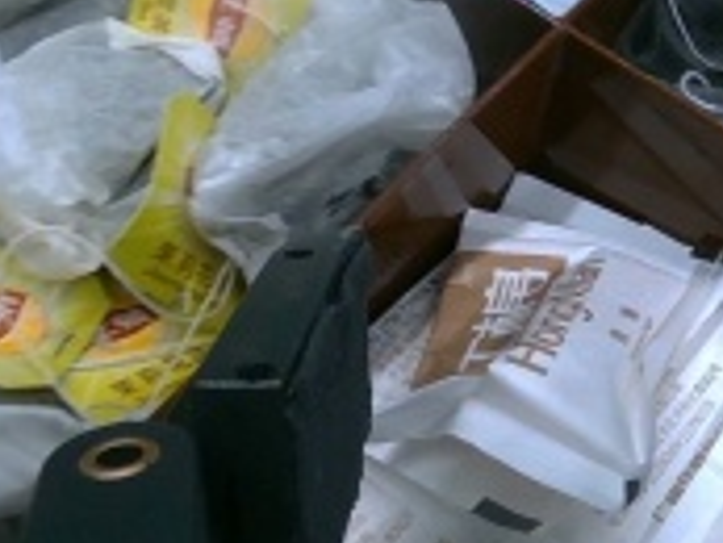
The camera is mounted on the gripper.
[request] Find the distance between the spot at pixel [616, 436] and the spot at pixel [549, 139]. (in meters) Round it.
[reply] 0.07
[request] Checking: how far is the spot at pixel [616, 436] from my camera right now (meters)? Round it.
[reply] 0.13
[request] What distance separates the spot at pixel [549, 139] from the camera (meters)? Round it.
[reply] 0.17
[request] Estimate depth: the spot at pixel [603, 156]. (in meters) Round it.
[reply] 0.16
